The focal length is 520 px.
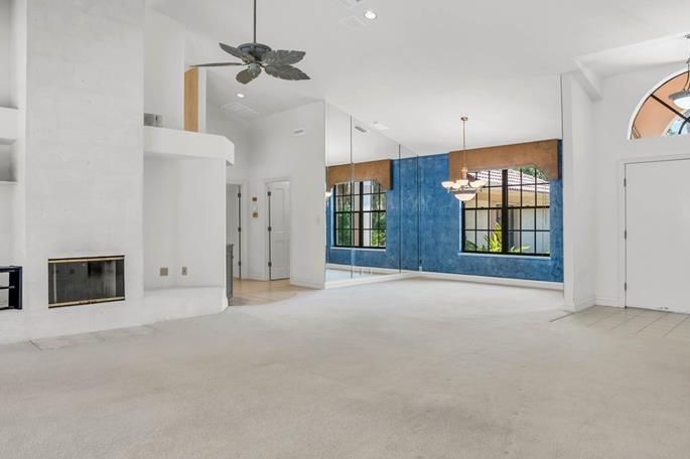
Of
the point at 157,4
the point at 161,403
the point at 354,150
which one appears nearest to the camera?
the point at 161,403

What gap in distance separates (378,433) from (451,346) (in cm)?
228

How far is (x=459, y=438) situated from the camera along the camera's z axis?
2.92 m

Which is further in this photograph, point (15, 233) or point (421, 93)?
point (421, 93)

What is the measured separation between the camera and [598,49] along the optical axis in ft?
21.4

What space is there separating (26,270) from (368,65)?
5335 mm

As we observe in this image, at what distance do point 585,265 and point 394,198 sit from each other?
4.95 meters

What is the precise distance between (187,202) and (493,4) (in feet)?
14.9

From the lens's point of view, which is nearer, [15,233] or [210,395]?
[210,395]

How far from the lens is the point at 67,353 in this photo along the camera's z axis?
460cm

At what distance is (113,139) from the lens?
5.63 m

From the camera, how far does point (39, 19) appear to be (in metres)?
5.10

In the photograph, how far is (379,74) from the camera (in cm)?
809

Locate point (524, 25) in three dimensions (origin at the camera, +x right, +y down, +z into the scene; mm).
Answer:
(2088, -2393, 6192)

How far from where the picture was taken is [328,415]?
3230 millimetres

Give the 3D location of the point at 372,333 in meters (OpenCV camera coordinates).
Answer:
(0.28, 1.13, 5.66)

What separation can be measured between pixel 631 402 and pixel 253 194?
8.38m

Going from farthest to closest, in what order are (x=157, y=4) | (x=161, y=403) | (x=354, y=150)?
(x=354, y=150) → (x=157, y=4) → (x=161, y=403)

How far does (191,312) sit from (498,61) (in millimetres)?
5282

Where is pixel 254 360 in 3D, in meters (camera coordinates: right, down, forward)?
(-0.79, 1.14, 4.46)

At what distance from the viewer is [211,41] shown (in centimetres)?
736

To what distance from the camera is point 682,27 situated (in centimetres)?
582

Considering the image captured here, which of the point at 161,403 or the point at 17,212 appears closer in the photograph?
the point at 161,403
